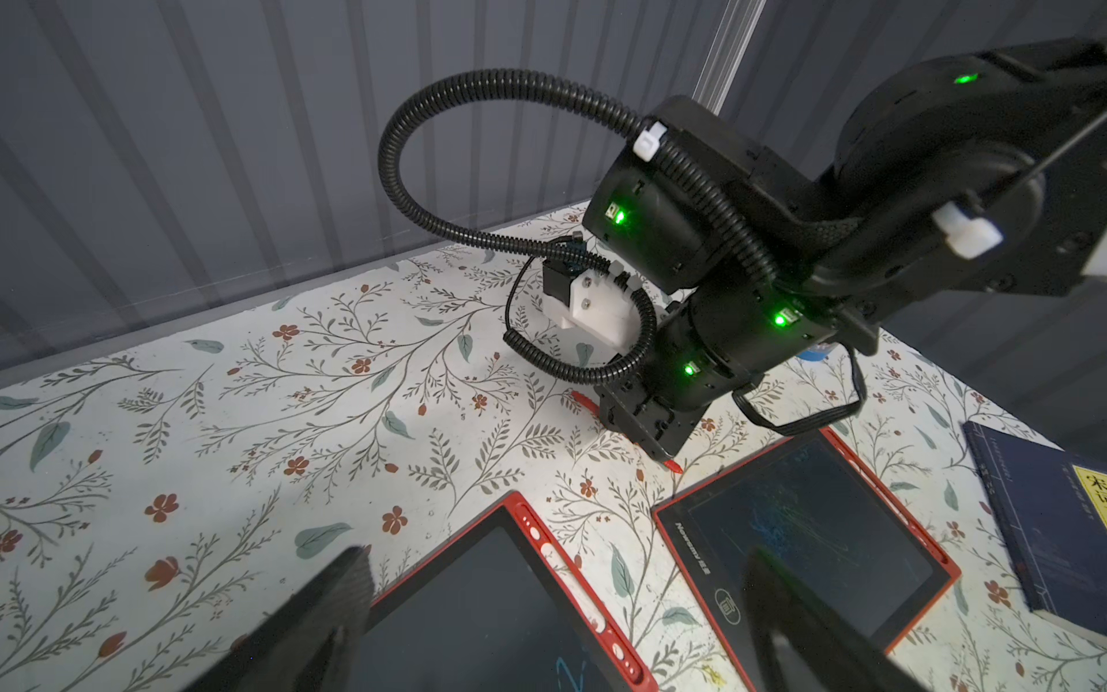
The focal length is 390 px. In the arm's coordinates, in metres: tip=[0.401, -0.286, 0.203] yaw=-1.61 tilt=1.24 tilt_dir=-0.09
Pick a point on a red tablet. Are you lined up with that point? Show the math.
Red tablet: pixel (493, 618)
Spot straight below the gripper: (504, 667)
Gap right in the image ≈ -0.009 m
Gap up in the image ≈ 0.023 m
Image right, in the arm's axes = (cos(yaw), sin(yaw)) = (cos(-1.61), sin(-1.61)) = (-0.039, -0.999)
Image up, in the arm's axes = (-sin(yaw), cos(yaw)) = (0.999, -0.039)
Move = gap right × image right + gap up × image up = -0.009 × (-0.039, -0.999) + 0.023 × (0.999, -0.039) = (0.023, 0.008) m
Target = tip + move = (0.401, -0.286) + (0.023, 0.008) = (0.424, -0.278) m
Distance to move = √(0.023² + 0.008²) = 0.024 m
Lined up (within 0.02 m)? 0.024 ≥ 0.02, so no
